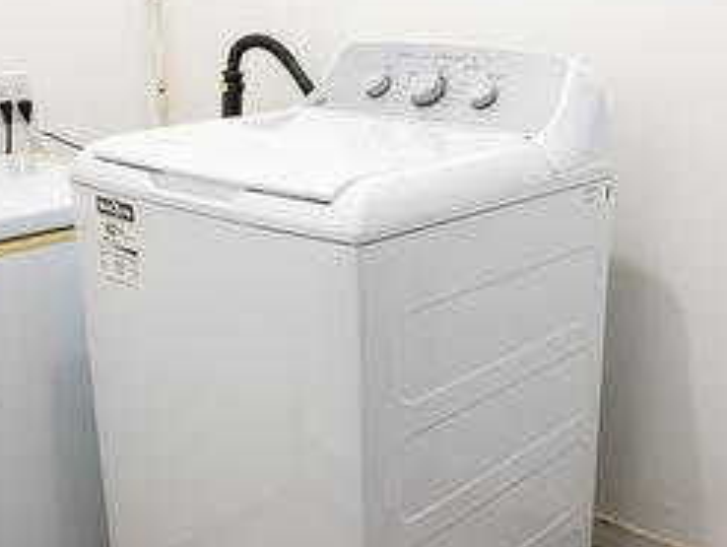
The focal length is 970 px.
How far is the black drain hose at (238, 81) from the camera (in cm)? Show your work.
Edge pixels: (221, 81), (314, 82)
Actual size ≈ 18.8 cm
Apparent size = sqrt((314 - 221)^2 + (82 - 81)^2) = 93 px
Distance from the camera = focal length * actual size / apparent size = 970 * 18.8 / 93 = 196.1 cm
